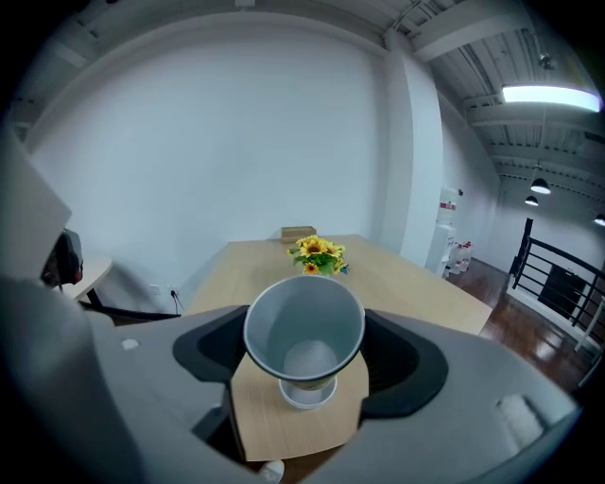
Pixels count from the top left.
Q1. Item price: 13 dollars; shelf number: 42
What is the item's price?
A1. The item's price is 13 dollars.

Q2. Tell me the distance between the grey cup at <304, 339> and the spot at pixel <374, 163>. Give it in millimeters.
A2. About 1309 millimeters.

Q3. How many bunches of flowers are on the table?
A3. One

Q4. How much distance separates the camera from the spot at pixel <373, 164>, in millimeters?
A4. I'd say 1025 millimeters.

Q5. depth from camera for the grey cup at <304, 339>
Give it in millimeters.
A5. I'd say 105 millimeters.

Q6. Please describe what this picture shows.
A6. A gripper holds a cup above a light wooden table with yellow flowers on it, in a white-walled room with a black railing off to the right.

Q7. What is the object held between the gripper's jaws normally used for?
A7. Holding drinks

